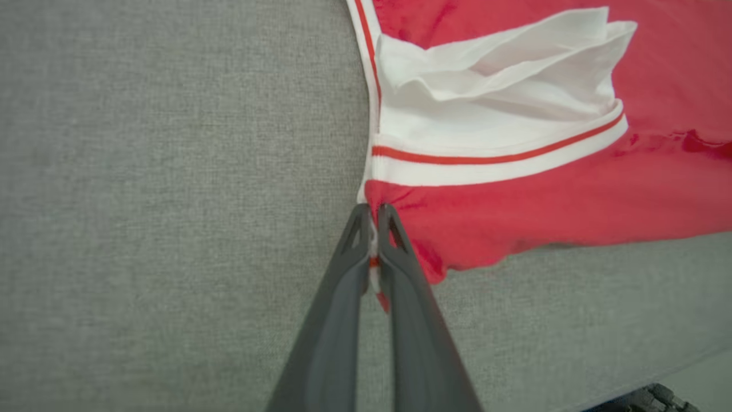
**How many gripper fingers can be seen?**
Two gripper fingers can be seen.

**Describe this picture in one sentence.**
A gripper is pinching the edge of a red and white garment that lies on a grey cloth-like surface.

**What is the depth value of pixel (307,15)? Tell me briefly.**
Depth: 15.0 cm.

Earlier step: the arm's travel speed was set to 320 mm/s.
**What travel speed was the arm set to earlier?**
The arm's travel speed was set to 320 mm/s.

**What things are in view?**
Red and white garment, gripper fingers, grey surface, black object at the edge

**How do pixel (159,383) and the garment located at (514,194) compare, which is closer to the camera? Tell me briefly.**
Pixel (159,383) sits closer.

